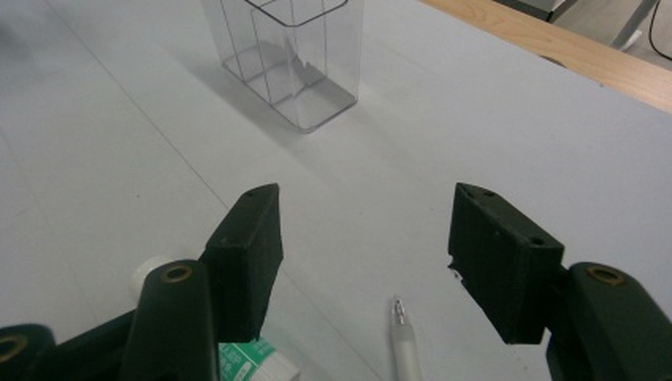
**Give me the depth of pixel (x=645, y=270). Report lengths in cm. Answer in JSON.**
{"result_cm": 20}

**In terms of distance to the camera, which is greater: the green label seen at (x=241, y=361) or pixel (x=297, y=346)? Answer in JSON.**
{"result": "pixel (x=297, y=346)"}

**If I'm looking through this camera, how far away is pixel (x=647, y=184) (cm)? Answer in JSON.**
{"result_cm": 23}

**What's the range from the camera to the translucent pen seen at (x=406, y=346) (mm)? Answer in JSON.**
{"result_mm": 167}

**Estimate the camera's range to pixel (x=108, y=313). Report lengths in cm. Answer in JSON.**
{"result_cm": 19}

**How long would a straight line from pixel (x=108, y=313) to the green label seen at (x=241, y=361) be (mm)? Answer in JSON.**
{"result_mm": 93}

